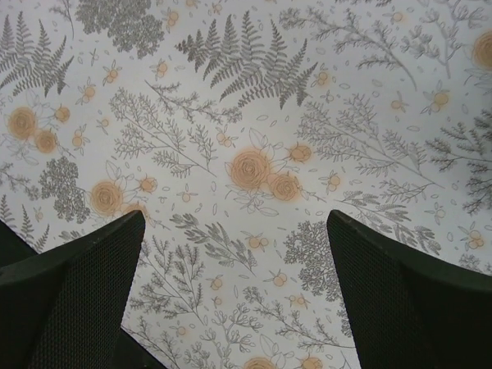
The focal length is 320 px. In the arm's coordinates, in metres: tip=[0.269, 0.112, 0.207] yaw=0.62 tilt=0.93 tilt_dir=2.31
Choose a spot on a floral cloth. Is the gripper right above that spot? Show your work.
Floral cloth: at (231, 107)
Going straight down, the gripper lands at: (268, 202)
Gap right in the image ≈ -0.039 m
Gap up in the image ≈ 0.104 m
Image right, in the arm's axes = (cos(yaw), sin(yaw)) = (cos(0.62), sin(0.62)) = (0.814, 0.581)
Image up, in the arm's axes = (-sin(yaw), cos(yaw)) = (-0.581, 0.814)
Move = gap right · image right + gap up · image up = -0.039 · (0.814, 0.581) + 0.104 · (-0.581, 0.814) = (-0.092, 0.062) m
New position = tip + move = (0.269, 0.112) + (-0.092, 0.062) = (0.177, 0.174) m
Distance to move = √((-0.092)² + 0.062²) = 0.111 m
Lined up (within 0.02 m)? 0.111 ≥ 0.02, so no
